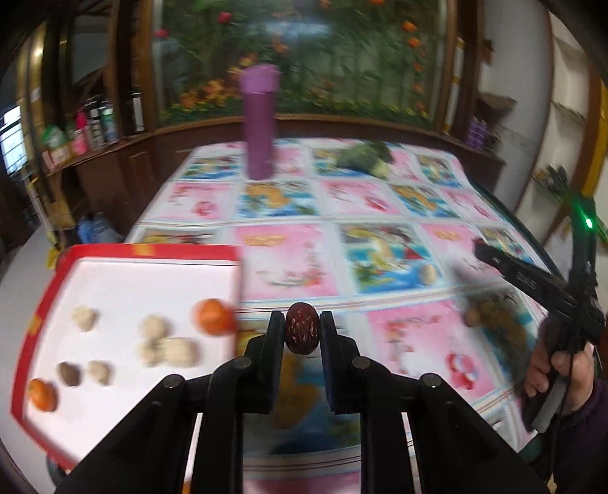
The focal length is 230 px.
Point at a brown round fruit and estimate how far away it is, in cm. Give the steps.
Pixel: (303, 318)
Edges: (301, 354), (302, 302)
Span in the image = sqrt((302 - 301)^2 + (354 - 302)^2) = 52 px
Physical span: about 2.6 cm
Distance = focal length * physical span / span in the image = 230 * 2.6 / 52 = 11.5 cm
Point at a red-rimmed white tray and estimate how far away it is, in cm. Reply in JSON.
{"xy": [127, 282], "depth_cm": 21.1}
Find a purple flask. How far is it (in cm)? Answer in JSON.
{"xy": [258, 79], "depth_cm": 29.0}
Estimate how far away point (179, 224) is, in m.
0.308
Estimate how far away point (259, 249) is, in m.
0.278
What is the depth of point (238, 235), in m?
0.297
